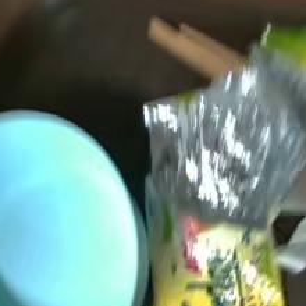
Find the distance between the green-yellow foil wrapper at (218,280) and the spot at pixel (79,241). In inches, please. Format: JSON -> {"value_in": 2.8}
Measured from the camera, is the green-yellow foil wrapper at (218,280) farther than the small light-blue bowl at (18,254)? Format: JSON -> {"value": false}
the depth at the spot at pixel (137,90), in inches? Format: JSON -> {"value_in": 9.3}
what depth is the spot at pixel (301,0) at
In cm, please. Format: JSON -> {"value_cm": 21.9}
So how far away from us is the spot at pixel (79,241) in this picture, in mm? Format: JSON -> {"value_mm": 219}
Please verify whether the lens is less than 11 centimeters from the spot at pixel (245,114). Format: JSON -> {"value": false}
